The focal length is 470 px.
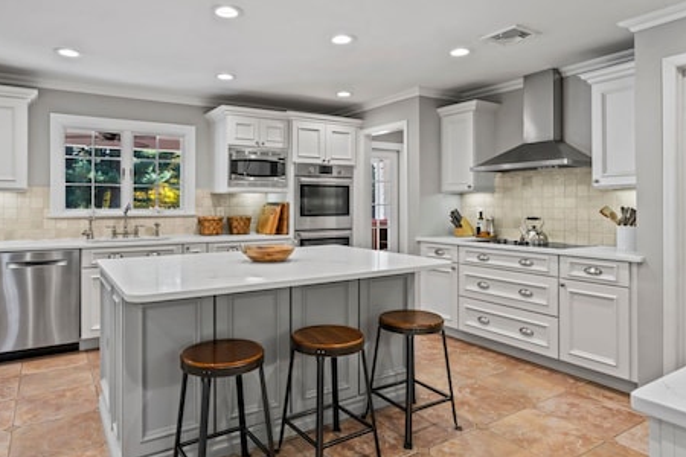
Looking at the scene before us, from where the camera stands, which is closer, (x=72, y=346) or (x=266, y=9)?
(x=266, y=9)

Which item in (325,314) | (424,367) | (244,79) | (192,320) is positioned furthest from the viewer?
(244,79)

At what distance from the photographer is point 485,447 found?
8.49ft

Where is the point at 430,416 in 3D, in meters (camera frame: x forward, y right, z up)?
(2.92, 0.52, -1.11)

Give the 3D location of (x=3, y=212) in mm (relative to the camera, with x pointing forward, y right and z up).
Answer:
(4228, -3122, 150)

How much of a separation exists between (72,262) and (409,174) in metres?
3.32

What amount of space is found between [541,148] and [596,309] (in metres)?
1.43

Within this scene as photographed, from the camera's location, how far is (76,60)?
3.71 metres

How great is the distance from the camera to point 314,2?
272cm

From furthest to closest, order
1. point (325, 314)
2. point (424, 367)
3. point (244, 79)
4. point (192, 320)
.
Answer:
point (244, 79) > point (424, 367) > point (325, 314) > point (192, 320)

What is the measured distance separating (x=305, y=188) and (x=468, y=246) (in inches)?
75.1

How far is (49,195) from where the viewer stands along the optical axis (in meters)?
4.43

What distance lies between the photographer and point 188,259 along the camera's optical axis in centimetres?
292

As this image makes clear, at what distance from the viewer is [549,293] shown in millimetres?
3732

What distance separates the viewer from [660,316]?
10.2 feet

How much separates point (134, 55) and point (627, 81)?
3.72m

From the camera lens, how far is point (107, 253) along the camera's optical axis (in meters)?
4.13

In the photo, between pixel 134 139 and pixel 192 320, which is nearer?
pixel 192 320

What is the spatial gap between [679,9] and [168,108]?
4471 mm

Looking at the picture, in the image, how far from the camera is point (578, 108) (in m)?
4.09

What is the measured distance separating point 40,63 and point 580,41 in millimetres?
4281

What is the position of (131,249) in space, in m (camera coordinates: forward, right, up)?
(4.23, -1.91, -0.18)

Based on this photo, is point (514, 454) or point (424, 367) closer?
point (514, 454)
